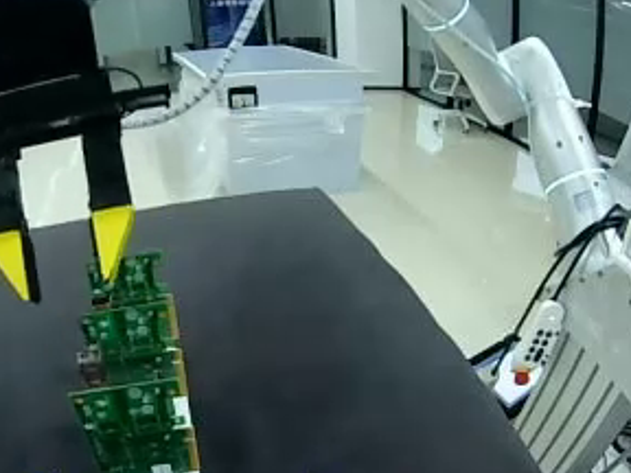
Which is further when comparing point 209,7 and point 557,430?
point 209,7

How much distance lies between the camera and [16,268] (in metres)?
0.193

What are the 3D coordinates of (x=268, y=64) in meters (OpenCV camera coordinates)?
(-0.234, -1.046, 2.665)

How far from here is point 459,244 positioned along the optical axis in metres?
2.436

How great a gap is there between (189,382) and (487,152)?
417.7 centimetres

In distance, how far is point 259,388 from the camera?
1.432 ft

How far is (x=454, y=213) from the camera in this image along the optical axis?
279.5cm

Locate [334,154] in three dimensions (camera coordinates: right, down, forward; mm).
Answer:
(121, -480, 2688)

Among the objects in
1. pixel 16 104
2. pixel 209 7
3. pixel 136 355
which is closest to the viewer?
pixel 16 104

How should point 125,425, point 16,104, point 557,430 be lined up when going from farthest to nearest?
point 557,430, point 125,425, point 16,104

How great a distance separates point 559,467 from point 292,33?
5565 millimetres

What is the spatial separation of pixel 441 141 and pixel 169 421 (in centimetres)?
429.8

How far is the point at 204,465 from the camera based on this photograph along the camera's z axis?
1.147ft

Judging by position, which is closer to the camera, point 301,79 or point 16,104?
point 16,104

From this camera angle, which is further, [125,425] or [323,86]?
[323,86]

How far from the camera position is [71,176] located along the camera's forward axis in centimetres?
314.9

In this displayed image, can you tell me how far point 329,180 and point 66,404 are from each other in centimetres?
243.3

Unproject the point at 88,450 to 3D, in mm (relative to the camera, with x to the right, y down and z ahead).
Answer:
(-198, 190, 344)

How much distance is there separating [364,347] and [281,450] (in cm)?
16.8

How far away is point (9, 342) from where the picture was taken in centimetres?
45.6

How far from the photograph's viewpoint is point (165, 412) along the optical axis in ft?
0.817

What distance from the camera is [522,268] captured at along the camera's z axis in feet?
7.528

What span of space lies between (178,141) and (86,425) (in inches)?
130.35
